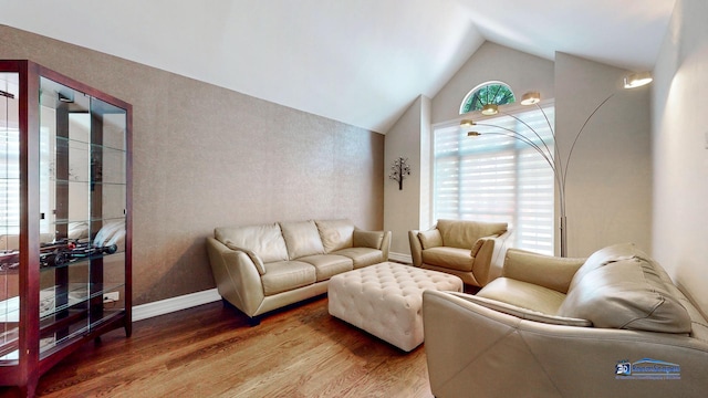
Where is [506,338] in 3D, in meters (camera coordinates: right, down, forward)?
(0.61, 0.56, 1.09)

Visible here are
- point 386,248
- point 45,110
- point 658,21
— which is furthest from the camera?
point 386,248

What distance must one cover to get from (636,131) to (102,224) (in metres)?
5.18

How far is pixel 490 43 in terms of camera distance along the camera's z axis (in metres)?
4.18

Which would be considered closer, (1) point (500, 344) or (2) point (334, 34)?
(1) point (500, 344)

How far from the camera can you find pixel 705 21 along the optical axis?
1.32 meters

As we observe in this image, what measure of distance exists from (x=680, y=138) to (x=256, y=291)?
3.24 meters

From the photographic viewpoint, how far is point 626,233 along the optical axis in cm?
297

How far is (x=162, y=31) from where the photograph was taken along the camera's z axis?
7.75ft

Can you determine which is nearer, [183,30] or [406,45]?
[183,30]

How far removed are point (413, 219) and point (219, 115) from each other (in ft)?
10.8

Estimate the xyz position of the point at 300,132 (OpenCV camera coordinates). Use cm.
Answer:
(-76, -95, 384)

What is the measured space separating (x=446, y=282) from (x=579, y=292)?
1120mm

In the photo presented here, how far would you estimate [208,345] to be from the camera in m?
2.08

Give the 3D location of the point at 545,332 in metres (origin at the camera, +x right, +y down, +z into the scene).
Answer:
(0.71, 0.49, 1.01)

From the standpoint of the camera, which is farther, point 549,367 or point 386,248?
point 386,248

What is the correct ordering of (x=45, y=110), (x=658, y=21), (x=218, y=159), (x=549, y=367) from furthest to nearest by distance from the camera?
(x=218, y=159) → (x=658, y=21) → (x=45, y=110) → (x=549, y=367)

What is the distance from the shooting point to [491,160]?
421 cm

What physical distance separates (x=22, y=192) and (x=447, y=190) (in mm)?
4695

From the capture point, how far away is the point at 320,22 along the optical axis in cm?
286

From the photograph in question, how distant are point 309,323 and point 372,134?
3.46 metres

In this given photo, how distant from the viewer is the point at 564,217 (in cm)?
318

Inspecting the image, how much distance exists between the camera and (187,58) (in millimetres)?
2656
